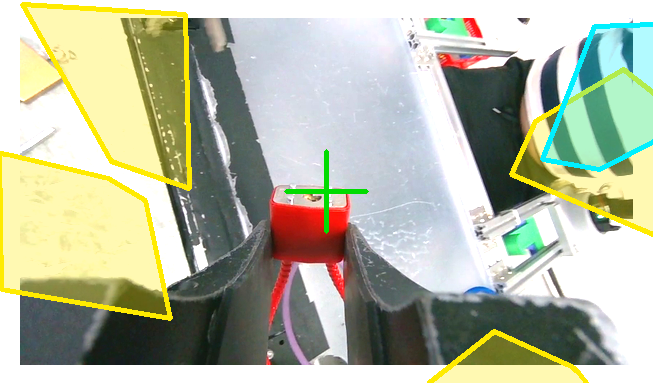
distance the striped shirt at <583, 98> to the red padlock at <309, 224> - 83.5 centimeters
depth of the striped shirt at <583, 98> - 68.7 centimeters
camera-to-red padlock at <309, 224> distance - 12.9 centimeters
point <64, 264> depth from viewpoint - 30.1 centimeters
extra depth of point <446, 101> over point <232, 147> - 26.7 centimeters
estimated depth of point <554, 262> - 70.9 centimeters
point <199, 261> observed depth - 36.1 centimeters
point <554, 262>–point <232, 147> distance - 74.7 centimeters
